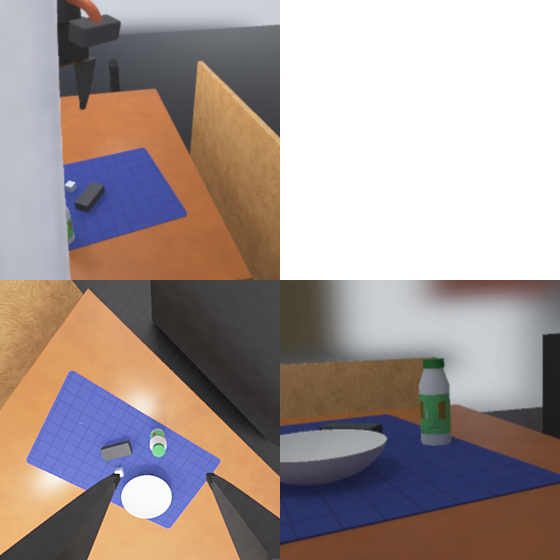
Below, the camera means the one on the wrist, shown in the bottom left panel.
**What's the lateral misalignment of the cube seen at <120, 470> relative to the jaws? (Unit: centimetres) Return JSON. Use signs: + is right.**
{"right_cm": -13.0}

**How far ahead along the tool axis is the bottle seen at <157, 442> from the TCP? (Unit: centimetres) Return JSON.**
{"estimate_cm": 24.3}

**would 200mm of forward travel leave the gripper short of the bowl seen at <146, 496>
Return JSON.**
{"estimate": true}

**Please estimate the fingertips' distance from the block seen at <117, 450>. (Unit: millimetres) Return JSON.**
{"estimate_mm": 355}

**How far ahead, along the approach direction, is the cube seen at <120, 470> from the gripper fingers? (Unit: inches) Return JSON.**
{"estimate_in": 12.7}

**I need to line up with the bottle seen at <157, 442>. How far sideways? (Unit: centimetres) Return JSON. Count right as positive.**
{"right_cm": -1.2}

